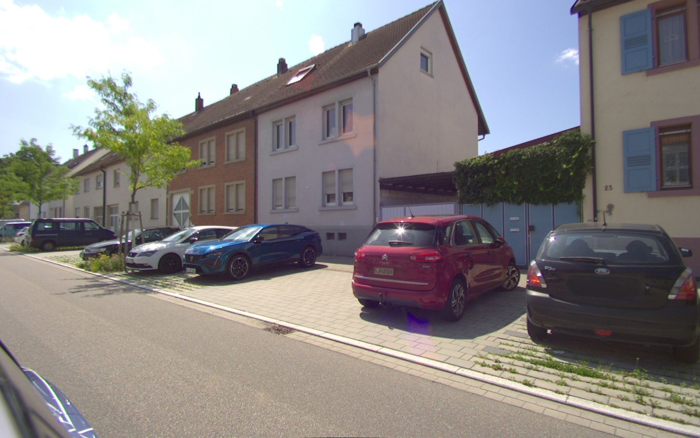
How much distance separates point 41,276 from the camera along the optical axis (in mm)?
11341

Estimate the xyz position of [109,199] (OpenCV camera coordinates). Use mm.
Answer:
(-22132, -1696, 34276)

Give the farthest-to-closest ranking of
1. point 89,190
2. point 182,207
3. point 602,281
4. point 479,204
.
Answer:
point 89,190 → point 182,207 → point 479,204 → point 602,281

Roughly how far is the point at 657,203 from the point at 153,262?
13672 mm

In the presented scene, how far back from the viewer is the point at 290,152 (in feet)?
57.8

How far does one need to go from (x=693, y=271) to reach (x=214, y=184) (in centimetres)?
2194

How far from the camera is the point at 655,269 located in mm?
3653

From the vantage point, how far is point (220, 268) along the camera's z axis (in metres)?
9.49

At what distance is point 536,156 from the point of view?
10.5 m

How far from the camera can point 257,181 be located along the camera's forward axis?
63.1 feet

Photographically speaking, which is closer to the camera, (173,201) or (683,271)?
(683,271)

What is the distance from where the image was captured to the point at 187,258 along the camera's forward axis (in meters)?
9.73

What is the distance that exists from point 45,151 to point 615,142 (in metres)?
31.0

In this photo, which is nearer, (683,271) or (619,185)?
(683,271)

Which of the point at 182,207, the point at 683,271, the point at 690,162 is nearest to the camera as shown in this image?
the point at 683,271

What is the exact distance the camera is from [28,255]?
20.1m

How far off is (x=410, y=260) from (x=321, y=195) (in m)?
11.2

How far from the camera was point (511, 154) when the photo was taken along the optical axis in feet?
36.0

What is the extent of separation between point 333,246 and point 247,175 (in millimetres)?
7398

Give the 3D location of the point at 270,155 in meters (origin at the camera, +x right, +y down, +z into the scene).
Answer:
(-3.79, -3.10, 18.56)

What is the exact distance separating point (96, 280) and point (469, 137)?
1789cm

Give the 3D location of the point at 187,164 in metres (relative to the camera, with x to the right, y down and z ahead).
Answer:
(-5.86, -1.95, 13.60)

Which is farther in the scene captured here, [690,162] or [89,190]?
[89,190]
